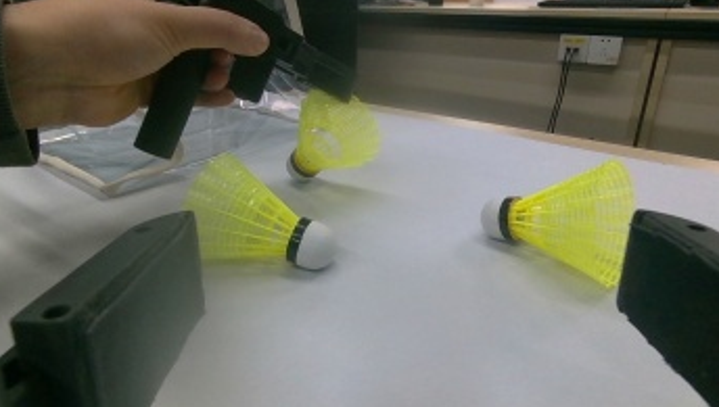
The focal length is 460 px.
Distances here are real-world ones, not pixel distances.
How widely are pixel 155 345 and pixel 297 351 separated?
133 mm

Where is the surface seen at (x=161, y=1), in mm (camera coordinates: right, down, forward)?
(-109, -112, 251)

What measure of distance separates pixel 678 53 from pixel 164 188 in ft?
4.43

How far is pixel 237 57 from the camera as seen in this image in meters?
0.29

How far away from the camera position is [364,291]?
9.37 inches

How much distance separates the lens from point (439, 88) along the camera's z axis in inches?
64.58

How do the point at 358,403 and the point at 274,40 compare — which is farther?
the point at 274,40

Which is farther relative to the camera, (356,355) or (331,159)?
(331,159)

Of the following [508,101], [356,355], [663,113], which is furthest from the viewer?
[508,101]

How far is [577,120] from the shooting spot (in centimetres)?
139.2

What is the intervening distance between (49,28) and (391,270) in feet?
0.69

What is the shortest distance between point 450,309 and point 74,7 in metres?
0.24

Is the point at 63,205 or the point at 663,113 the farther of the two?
the point at 663,113

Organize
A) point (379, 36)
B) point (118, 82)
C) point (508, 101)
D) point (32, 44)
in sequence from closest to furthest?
point (32, 44) → point (118, 82) → point (508, 101) → point (379, 36)

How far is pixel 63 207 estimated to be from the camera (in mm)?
342

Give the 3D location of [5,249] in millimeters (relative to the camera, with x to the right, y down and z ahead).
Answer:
(-222, 29, 288)

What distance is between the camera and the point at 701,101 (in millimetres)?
1184

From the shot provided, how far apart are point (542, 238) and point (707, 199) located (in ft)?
0.57

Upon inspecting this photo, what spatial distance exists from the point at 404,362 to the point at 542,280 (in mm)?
97

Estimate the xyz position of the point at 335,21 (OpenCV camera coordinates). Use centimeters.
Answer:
(-7.3, -55.9, 138.9)

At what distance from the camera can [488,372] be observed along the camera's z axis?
18.5cm

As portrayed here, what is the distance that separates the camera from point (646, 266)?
7.5 cm

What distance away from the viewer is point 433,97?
1.67 m
